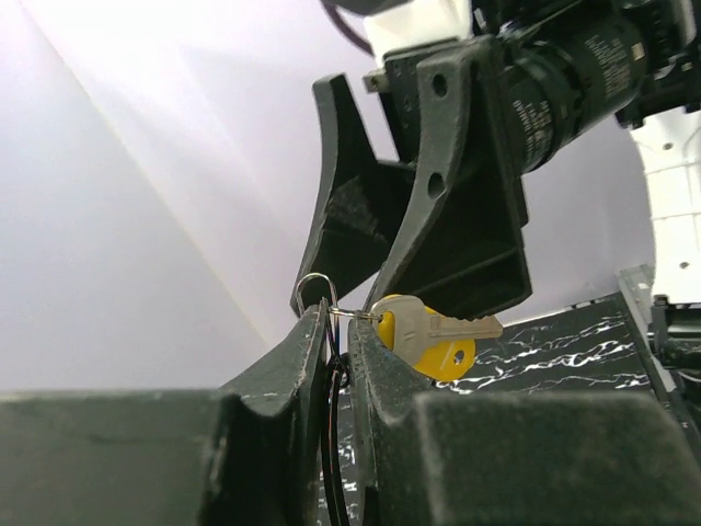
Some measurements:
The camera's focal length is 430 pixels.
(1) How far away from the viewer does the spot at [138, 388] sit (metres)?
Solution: Maybe 0.758 metres.
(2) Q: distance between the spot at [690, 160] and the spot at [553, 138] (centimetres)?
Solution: About 29.8 centimetres apart.
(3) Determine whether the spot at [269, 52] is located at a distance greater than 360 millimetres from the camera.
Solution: yes
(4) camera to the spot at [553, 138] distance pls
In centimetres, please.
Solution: That's 19.6 centimetres.
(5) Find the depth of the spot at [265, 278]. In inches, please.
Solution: Estimated at 36.7 inches.
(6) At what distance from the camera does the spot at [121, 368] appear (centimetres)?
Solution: It's roughly 74.2 centimetres from the lens.
